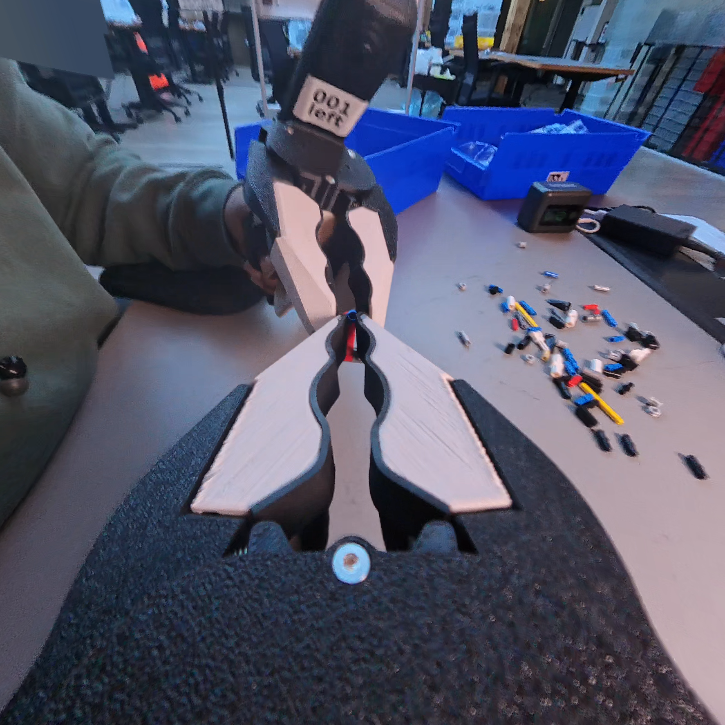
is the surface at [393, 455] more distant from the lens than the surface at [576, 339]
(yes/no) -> no
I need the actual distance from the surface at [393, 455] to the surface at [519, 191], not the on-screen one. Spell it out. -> sixty-five centimetres
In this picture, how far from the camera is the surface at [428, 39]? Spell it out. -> three hundred fifty-seven centimetres
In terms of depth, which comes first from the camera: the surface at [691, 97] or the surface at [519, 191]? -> the surface at [519, 191]
